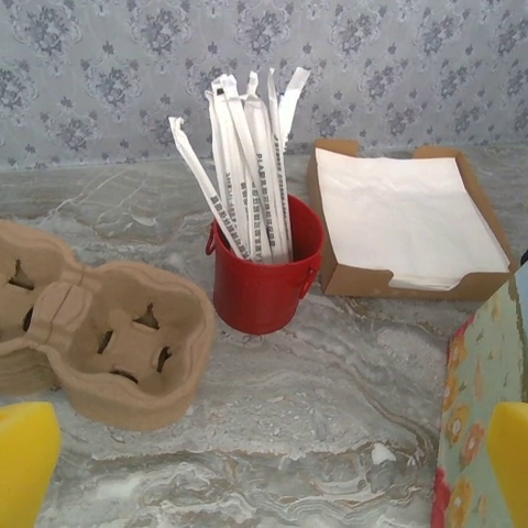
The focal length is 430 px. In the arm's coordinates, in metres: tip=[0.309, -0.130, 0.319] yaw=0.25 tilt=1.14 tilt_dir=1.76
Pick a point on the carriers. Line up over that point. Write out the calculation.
Carriers: at (53, 323)
Where the gripper would land: below the picture
Gap right in the picture ≈ -0.127 m
Gap up in the picture ≈ 0.122 m
Picture right, in the arm's axes = (cos(yaw), sin(yaw)) = (cos(0.25), sin(0.25)) = (0.969, 0.247)
Picture up, in the arm's axes = (-sin(yaw), cos(yaw)) = (-0.247, 0.969)
Move = gap right · picture right + gap up · picture up = -0.127 · (0.969, 0.247) + 0.122 · (-0.247, 0.969) = (-0.153, 0.087) m
Goal = tip + move = (0.309, -0.130) + (-0.153, 0.087) = (0.156, -0.043) m
Distance to move = √((-0.153)² + 0.087²) = 0.176 m
Lined up before the move (within 0.02 m)? 0.176 ≥ 0.02, so no
